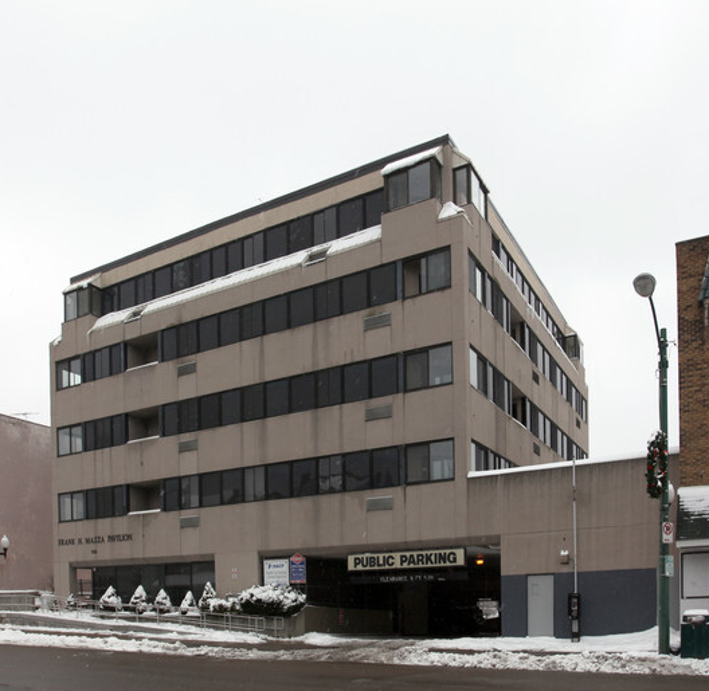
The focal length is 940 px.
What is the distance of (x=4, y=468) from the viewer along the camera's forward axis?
51.1m

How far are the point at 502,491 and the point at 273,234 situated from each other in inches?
572

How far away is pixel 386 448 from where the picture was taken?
31240 millimetres

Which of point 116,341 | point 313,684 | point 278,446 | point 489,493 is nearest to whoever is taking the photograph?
point 313,684

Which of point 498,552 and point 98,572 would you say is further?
point 98,572

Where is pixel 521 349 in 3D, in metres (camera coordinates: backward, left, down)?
(-38.34, -6.80, 0.17)

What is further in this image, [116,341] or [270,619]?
[116,341]

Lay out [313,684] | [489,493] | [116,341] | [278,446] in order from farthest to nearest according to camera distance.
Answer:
[116,341] > [278,446] > [489,493] > [313,684]

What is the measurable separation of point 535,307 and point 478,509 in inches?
689

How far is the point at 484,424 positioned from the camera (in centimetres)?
3137

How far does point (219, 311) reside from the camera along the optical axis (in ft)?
120

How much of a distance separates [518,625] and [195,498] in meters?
14.6

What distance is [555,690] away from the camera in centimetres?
1468

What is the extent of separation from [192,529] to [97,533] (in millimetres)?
6051

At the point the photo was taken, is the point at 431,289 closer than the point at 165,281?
Yes

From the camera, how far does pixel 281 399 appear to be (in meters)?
34.2

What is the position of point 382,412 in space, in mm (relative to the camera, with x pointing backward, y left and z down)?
(-31502, -921, 2253)

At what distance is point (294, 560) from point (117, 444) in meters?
11.3

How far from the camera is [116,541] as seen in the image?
129 feet

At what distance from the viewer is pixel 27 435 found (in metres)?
52.6

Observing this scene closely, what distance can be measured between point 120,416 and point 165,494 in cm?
444

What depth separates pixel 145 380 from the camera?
3899cm

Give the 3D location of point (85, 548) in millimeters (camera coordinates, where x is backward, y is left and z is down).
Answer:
(-40620, 11749, 8847)
